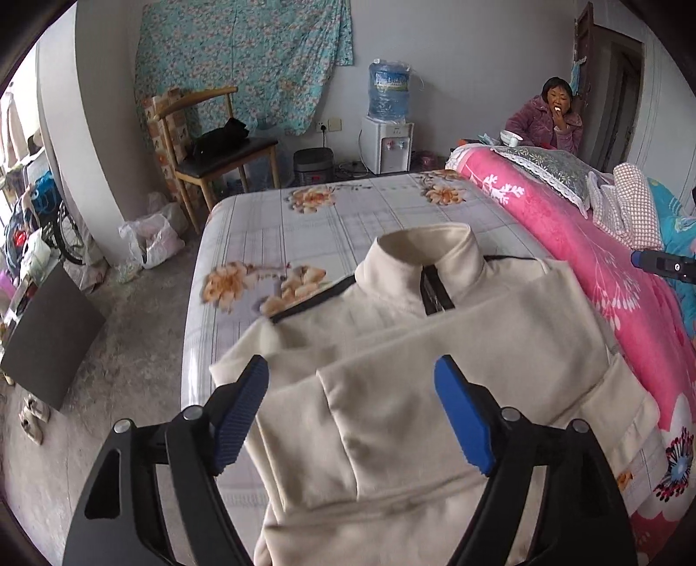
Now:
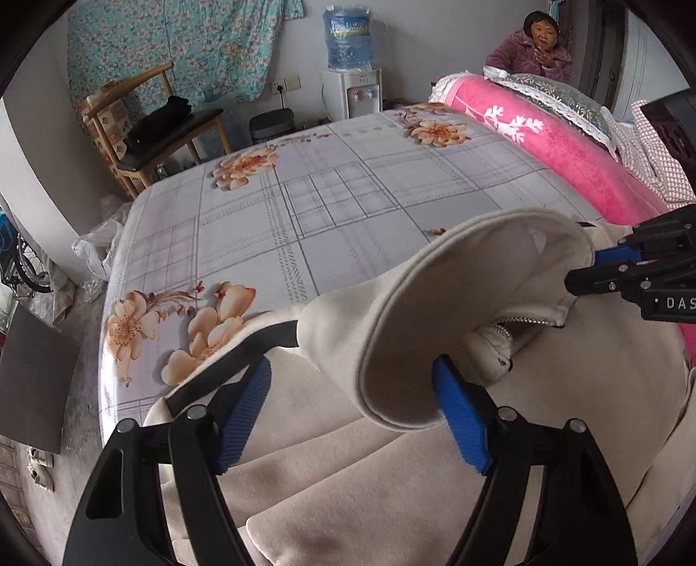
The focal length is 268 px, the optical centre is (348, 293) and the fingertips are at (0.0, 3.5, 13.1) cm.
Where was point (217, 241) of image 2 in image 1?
[297, 242]
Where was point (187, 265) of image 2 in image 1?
[277, 252]
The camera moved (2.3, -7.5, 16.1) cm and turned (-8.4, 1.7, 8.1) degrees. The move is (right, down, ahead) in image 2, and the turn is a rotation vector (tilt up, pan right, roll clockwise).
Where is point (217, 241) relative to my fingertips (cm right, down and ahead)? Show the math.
Same point in image 1: (297, 242)
Lens distortion: too large to triangulate
Depth ≈ 23.4 cm
Right of the camera ≈ -12.7 cm
Down from the camera ≈ -5.0 cm
Offset = (right, down, depth) - fingertips = (-12.7, -5.0, 23.4) - (0.0, 3.5, 13.1) = (-12.7, -8.5, 10.3) cm
If I closed now, would that point be between the fingertips? no
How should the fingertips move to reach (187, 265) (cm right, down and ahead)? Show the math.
Same point in image 1: (277, 252)
Lens distortion: too large to triangulate
Depth ≈ 22.1 cm
Right of the camera ≈ -15.3 cm
Down from the camera ≈ -2.6 cm
Offset = (right, down, depth) - fingertips = (-15.3, -2.6, 22.1) - (0.0, 3.5, 13.1) = (-15.3, -6.1, 9.0) cm
If I closed now, would that point be between the fingertips? no
